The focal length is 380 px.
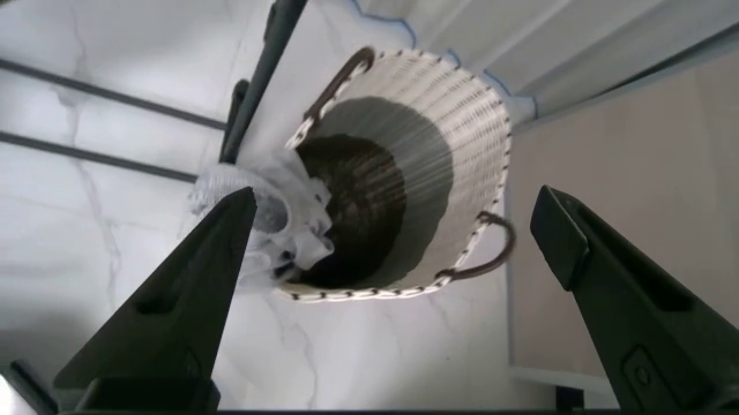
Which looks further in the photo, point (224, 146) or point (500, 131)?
point (224, 146)

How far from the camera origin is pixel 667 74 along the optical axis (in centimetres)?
94.7

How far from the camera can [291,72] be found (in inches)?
39.59

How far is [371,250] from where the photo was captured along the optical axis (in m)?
0.920

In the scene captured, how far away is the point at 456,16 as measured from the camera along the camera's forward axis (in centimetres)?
108.3

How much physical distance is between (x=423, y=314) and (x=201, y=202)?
777mm

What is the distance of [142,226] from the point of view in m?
0.775

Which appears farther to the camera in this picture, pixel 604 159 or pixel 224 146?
pixel 604 159

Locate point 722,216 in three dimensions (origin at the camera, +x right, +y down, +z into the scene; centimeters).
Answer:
(76.7, 1.9, 79.1)

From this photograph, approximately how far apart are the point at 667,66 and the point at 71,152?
58.96 inches

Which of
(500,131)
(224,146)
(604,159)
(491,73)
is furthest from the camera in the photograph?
(491,73)

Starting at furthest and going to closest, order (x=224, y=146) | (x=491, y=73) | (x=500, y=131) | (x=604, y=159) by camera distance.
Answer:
(x=491, y=73), (x=604, y=159), (x=224, y=146), (x=500, y=131)

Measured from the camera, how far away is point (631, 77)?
113.2cm

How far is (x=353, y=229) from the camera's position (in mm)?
967

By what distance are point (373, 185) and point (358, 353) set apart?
427mm

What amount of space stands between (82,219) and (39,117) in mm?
219

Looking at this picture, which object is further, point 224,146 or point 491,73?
point 491,73

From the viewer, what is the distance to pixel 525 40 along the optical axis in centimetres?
113.4

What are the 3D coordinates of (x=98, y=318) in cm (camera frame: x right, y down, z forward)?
(-51.8, 21.6, 71.9)

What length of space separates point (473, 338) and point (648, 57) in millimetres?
983

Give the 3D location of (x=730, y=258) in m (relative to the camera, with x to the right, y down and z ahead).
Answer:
(0.760, 0.107, 0.766)

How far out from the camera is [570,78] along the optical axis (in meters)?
1.279

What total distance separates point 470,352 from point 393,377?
278 millimetres
